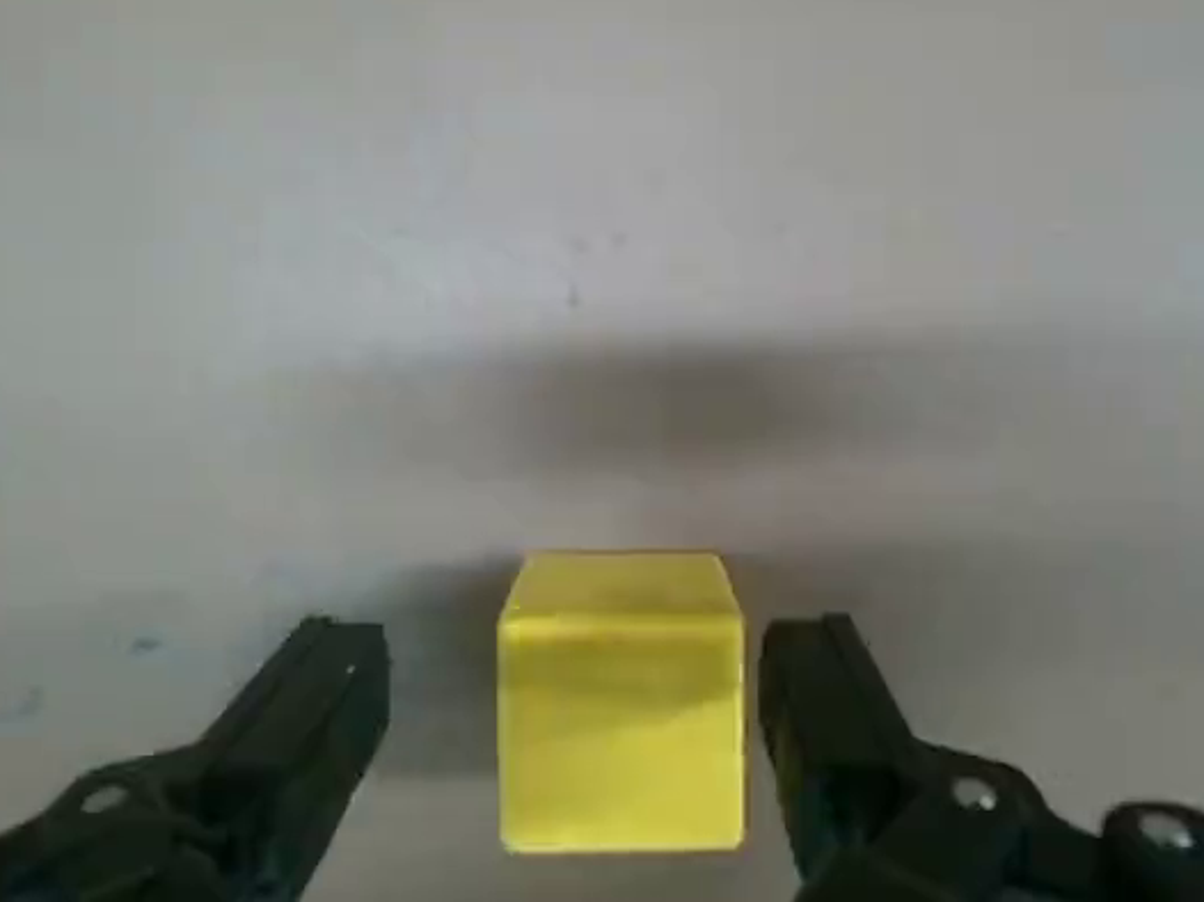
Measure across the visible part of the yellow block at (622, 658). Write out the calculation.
Physical size ≈ 6.4 cm
Edge pixels: (622, 552), (622, 852)
Size in the image = 852 - 552 = 300 px
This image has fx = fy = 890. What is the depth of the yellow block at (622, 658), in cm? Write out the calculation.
Distance from the camera = focal length × physical size / size in the image = 890 × 6.4 / 300 = 19.0 cm
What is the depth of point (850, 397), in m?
0.220
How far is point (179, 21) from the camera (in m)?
0.213
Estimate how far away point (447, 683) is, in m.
0.222
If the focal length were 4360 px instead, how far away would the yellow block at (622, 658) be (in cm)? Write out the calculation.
Distance from the camera = focal length × physical size / size in the image = 4360 × 6.4 / 300 = 93.0 cm
